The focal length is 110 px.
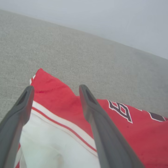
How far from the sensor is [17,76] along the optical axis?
19.4 cm

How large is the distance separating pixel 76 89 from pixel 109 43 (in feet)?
0.913

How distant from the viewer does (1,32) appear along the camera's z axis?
248mm

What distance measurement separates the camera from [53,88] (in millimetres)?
199

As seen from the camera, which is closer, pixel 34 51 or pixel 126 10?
pixel 34 51

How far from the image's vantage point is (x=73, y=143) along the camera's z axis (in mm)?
166

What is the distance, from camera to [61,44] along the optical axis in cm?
31.4

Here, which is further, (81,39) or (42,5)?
(42,5)

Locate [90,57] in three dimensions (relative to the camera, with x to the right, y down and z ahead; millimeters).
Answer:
(17, -74, 326)

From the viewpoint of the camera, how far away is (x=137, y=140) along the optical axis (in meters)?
0.227

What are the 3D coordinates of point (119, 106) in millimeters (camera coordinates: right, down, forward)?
(70, 45, 251)

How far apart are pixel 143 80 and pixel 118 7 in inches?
15.89

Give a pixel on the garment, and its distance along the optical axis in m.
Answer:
(146,137), 0.237 m

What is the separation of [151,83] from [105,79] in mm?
160

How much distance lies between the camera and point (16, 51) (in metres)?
0.229

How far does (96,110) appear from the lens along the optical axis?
80 millimetres

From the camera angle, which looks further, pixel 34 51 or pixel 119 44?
pixel 119 44

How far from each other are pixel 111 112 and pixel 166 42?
0.757m
